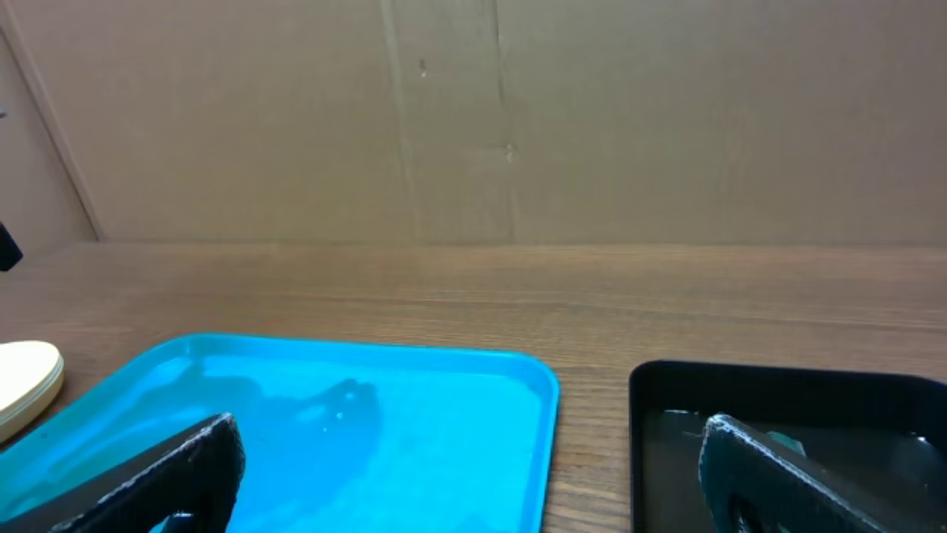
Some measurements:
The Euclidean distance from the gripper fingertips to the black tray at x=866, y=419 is 13 in.
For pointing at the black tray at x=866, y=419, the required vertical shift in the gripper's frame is down.
